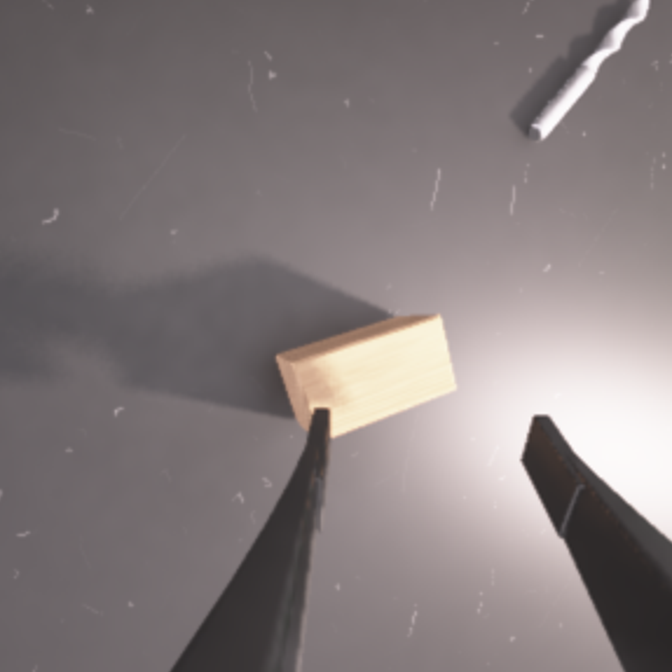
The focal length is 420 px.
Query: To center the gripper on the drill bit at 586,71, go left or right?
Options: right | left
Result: right
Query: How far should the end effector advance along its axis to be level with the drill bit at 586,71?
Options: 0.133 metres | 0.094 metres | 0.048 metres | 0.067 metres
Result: 0.133 metres
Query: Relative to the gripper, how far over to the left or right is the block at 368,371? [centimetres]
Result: left by 1.9 centimetres
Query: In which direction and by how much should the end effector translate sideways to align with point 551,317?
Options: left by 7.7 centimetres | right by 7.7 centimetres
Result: right by 7.7 centimetres
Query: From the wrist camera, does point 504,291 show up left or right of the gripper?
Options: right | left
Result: right
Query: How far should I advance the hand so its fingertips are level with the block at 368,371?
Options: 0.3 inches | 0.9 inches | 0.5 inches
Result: 0.9 inches
